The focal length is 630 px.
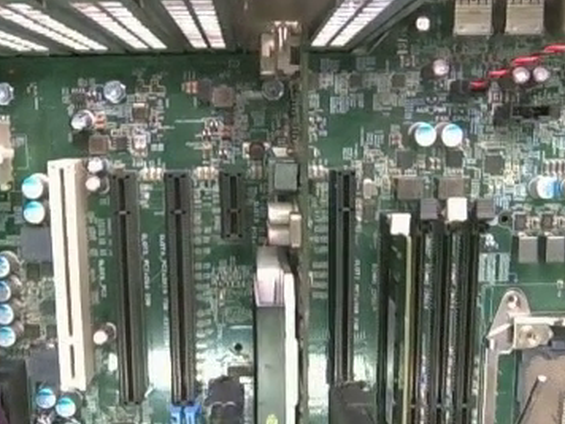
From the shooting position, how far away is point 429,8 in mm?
225

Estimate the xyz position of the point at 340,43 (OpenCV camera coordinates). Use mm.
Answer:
(19, -57, 214)

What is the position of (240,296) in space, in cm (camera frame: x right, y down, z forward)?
(-1.6, 3.2, 24.0)

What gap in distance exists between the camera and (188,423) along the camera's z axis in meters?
0.241

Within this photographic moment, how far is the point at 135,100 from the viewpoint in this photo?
0.229m

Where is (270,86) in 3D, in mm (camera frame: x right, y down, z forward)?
(-4, -44, 223)

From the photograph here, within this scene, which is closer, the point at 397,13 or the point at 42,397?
the point at 397,13

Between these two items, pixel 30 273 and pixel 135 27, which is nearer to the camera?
pixel 135 27

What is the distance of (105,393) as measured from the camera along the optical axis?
0.794ft

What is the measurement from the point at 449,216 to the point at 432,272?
28mm

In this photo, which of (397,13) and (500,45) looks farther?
(500,45)

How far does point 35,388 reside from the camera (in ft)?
0.778

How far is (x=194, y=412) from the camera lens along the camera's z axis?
0.241 metres

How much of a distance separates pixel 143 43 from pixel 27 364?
0.131 metres

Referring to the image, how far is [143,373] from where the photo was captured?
24.1 cm

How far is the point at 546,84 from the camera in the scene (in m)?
0.235

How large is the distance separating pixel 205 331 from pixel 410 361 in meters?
0.081

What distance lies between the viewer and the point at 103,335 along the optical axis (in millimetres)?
231

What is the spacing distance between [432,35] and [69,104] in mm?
135

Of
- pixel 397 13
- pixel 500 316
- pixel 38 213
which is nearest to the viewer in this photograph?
pixel 397 13

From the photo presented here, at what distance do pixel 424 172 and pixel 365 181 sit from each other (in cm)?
2.2

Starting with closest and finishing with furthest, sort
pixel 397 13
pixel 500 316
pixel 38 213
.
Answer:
pixel 397 13 → pixel 38 213 → pixel 500 316

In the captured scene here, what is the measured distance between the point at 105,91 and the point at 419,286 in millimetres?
139
